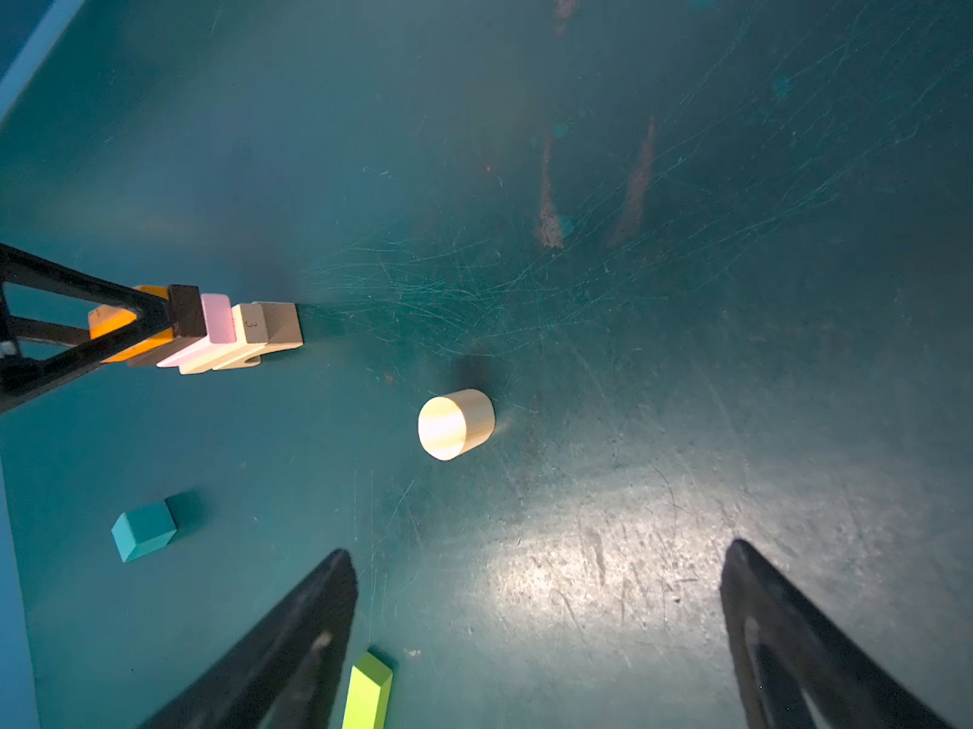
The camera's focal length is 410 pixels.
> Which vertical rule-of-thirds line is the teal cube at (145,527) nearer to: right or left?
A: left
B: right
A: left
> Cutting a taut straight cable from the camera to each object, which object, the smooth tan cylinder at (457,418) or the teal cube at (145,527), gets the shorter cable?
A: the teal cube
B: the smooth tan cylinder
B: the smooth tan cylinder
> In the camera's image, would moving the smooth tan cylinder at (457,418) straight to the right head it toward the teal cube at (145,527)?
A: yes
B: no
B: no
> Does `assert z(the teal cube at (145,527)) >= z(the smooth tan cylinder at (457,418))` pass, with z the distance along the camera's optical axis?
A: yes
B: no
A: yes
